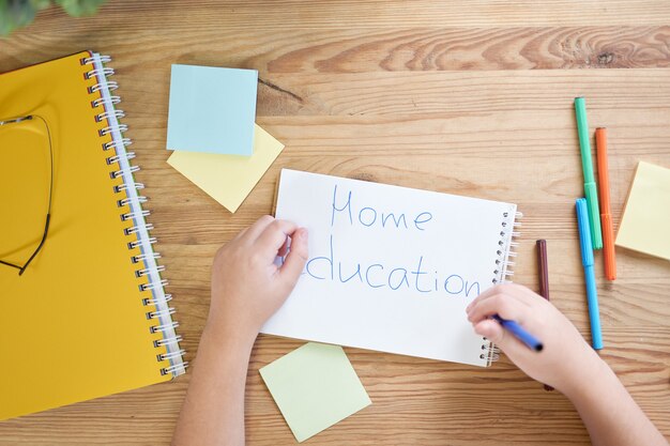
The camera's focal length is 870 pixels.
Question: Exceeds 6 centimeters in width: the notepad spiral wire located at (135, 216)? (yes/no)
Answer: no

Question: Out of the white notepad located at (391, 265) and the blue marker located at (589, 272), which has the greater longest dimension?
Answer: Regardless of how they appear in the image, the bigger of the white notepad located at (391, 265) and the blue marker located at (589, 272) is the white notepad.

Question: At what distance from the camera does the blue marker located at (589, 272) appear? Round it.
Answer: The estimated depth of the blue marker located at (589, 272) from the camera is 77 centimeters.

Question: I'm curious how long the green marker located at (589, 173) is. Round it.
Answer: A ruler laid along the green marker located at (589, 173) would read about 13 centimeters.

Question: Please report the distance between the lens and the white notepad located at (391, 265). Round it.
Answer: In camera coordinates, the white notepad located at (391, 265) has a depth of 78 centimeters.

